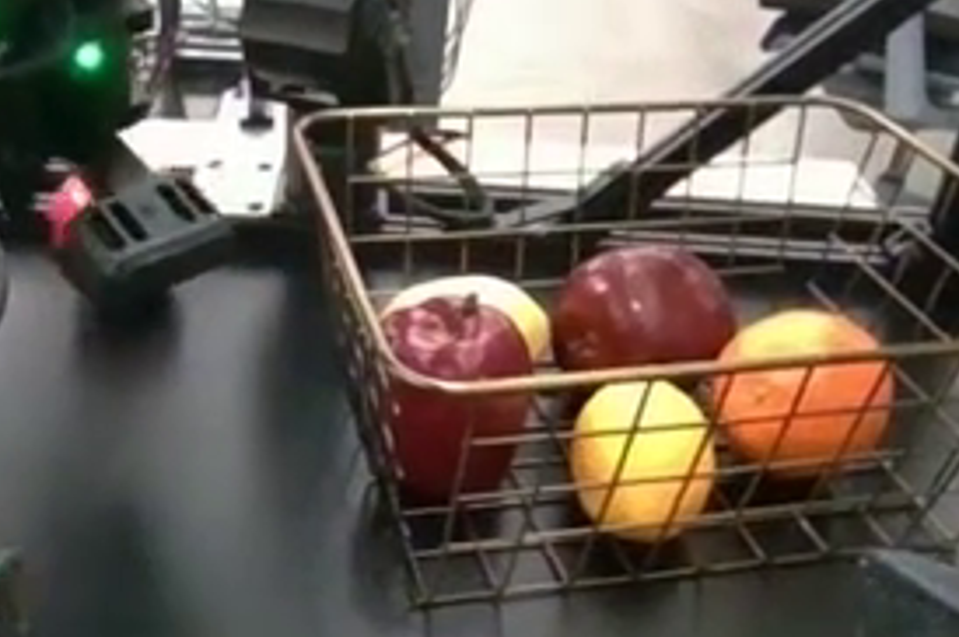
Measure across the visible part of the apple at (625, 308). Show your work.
True size ~ 7.5 cm
Edge pixels: (558, 308), (729, 308)
Size in pixels = 729 - 558 = 171 px
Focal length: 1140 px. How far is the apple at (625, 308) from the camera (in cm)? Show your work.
Depth = focal length * true size / size in pixels = 1140 * 7.5 / 171 = 50.0 cm
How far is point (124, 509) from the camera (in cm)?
47.1
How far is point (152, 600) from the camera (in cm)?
43.1
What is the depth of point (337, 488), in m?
0.485
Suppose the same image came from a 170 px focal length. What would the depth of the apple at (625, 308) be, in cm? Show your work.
Depth = focal length * true size / size in pixels = 170 * 7.5 / 171 = 7.5 cm
